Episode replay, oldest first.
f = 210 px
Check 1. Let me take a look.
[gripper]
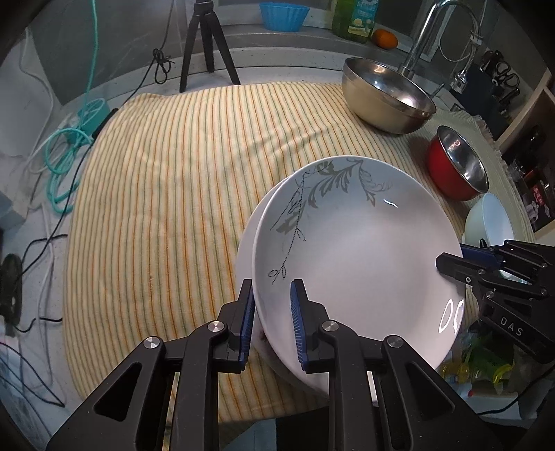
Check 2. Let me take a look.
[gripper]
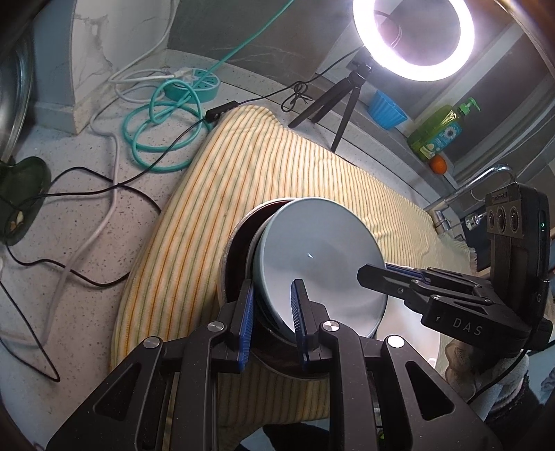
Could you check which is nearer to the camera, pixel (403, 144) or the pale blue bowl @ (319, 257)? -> Out of pixel (403, 144) and the pale blue bowl @ (319, 257), closest to the camera is the pale blue bowl @ (319, 257).
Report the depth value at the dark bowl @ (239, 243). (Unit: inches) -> The estimated depth of the dark bowl @ (239, 243) from the camera is 5.5 inches.
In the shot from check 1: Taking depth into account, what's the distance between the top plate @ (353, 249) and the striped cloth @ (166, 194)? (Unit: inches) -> As the crow flies, the top plate @ (353, 249) to the striped cloth @ (166, 194) is 7.0 inches.
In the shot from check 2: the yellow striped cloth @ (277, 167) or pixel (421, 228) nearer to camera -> Of the yellow striped cloth @ (277, 167) and pixel (421, 228), the lower depth value goes to the yellow striped cloth @ (277, 167).
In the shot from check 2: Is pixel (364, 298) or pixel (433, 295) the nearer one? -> Out of pixel (364, 298) and pixel (433, 295), closest to the camera is pixel (433, 295).
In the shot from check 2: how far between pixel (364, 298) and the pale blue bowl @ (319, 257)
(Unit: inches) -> Going straight from pixel (364, 298) to the pale blue bowl @ (319, 257) covers 2.0 inches.
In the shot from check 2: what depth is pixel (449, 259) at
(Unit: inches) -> The distance from the camera to pixel (449, 259) comes out to 17.4 inches.
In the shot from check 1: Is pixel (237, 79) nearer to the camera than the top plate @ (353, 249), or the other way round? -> Between the top plate @ (353, 249) and pixel (237, 79), the one more in the foreground is the top plate @ (353, 249).
